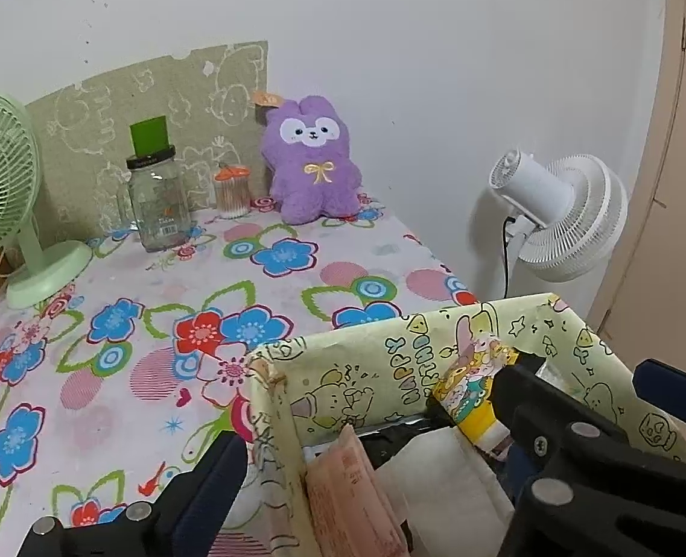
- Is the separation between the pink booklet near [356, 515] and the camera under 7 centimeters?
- no
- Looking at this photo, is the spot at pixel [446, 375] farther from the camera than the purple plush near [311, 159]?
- no
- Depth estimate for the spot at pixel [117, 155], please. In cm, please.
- 52.3 centimeters
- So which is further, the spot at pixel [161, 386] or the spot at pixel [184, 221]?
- the spot at pixel [184, 221]
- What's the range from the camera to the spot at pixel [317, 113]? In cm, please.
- 55.3 centimeters
